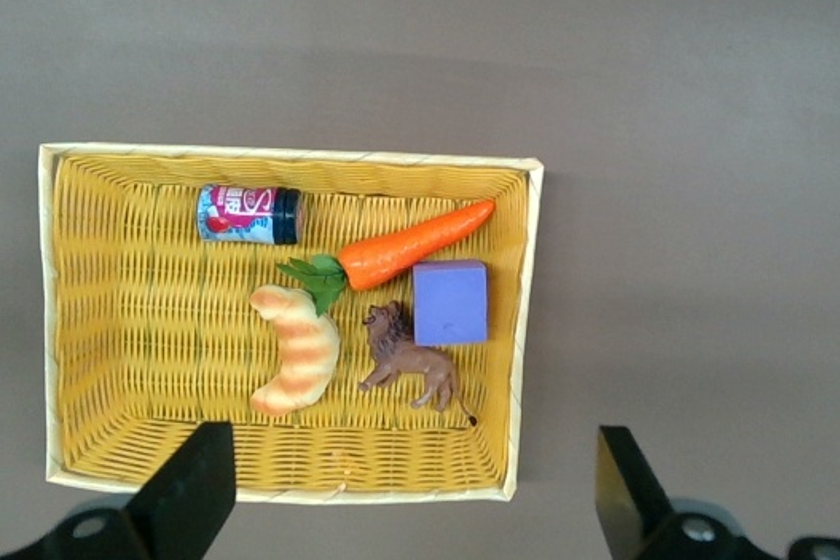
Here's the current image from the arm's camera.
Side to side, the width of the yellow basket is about 38.8 centimetres.
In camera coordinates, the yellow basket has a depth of 48.8 centimetres.
